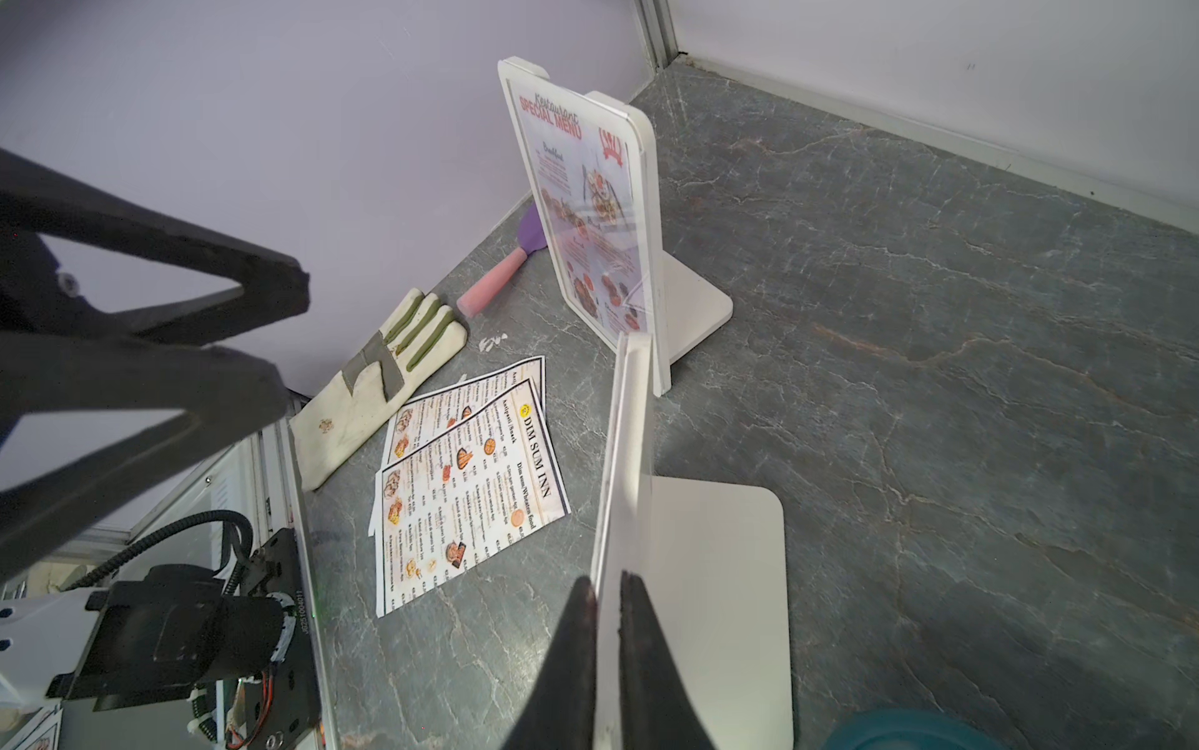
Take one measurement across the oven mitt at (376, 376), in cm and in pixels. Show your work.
Actual size ≈ 25.9 cm
Opposite edges: (296, 454), (448, 307)
Size in the image = √((448 − 296)² + (454 − 307)²) = 211 px
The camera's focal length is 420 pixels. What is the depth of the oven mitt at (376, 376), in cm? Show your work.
Depth = focal length × actual size / size in the image = 420 × 25.9 / 211 = 51.6 cm
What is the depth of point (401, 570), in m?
0.392
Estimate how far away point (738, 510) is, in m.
0.303
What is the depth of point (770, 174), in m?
0.428
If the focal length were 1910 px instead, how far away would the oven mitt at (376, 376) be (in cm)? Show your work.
Depth = focal length × actual size / size in the image = 1910 × 25.9 / 211 = 234.5 cm
